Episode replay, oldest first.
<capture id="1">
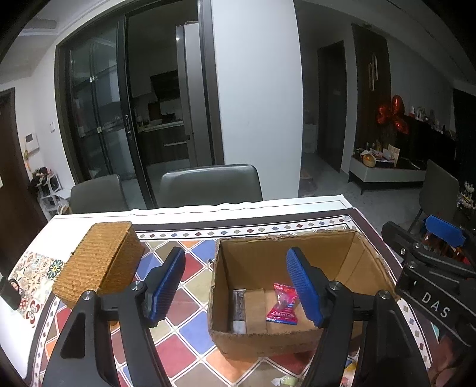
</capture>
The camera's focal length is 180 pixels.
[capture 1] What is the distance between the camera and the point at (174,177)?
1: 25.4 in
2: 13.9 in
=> 1
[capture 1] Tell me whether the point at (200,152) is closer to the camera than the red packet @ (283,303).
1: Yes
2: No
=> 2
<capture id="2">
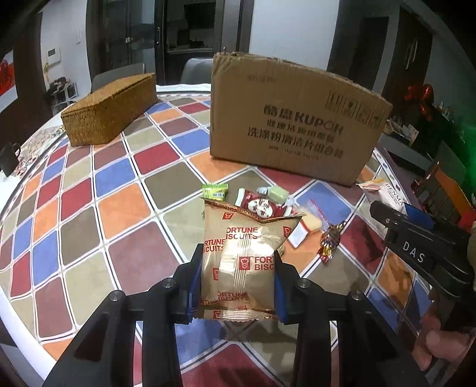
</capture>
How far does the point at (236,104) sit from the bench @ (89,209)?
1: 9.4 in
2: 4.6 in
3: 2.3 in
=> 1
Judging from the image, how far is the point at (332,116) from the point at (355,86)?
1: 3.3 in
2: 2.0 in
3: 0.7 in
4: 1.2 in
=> 2
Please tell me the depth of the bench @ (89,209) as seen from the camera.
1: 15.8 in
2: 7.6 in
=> 2
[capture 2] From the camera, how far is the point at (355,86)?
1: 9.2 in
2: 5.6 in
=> 2
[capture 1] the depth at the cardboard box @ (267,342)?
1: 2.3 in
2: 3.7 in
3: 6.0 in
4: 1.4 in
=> 3
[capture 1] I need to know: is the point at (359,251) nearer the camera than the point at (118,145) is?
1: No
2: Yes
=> 2
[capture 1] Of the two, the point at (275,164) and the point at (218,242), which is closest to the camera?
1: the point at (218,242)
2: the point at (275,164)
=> 1
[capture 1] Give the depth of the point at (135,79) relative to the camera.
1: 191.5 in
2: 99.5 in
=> 2
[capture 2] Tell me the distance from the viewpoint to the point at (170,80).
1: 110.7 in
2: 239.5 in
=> 1
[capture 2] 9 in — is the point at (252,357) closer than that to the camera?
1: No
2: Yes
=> 2
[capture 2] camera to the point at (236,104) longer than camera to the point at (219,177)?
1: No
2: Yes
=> 1
